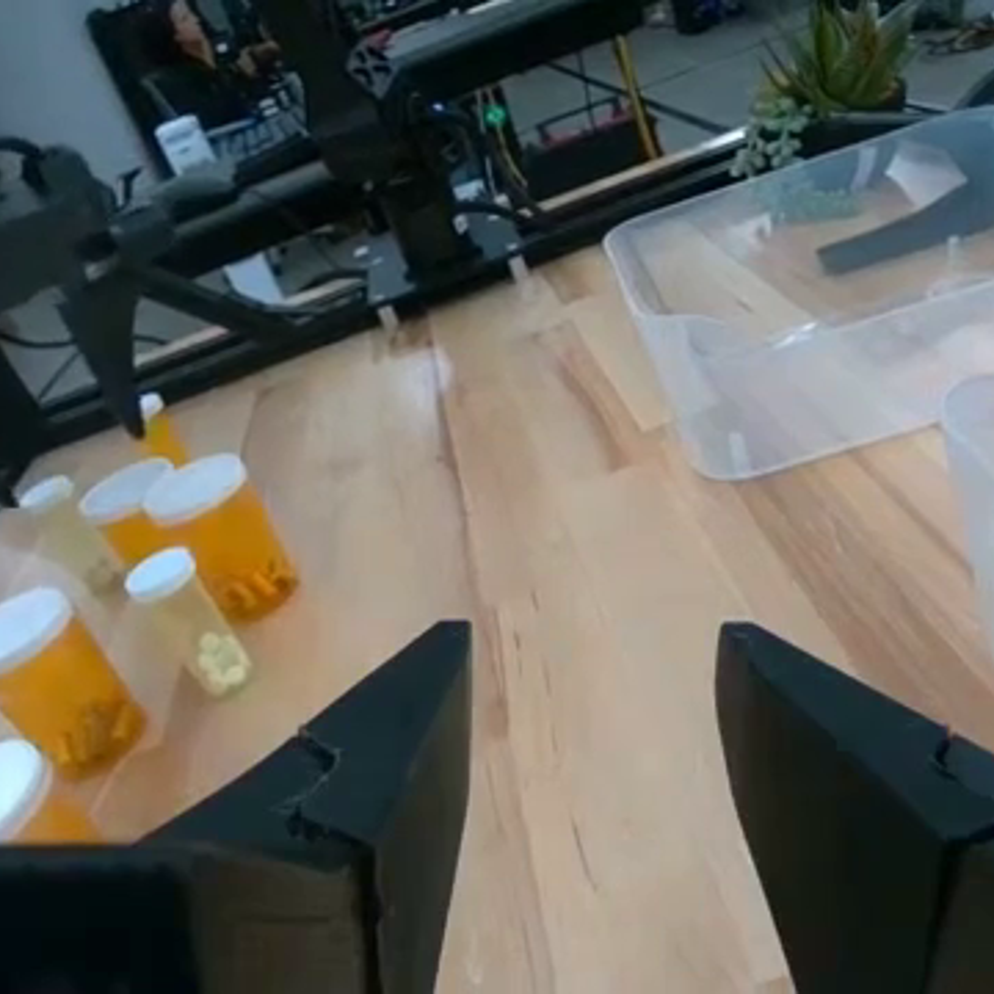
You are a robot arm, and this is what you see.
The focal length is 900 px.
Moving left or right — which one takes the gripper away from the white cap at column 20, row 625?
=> right
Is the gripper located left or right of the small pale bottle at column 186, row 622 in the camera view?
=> right
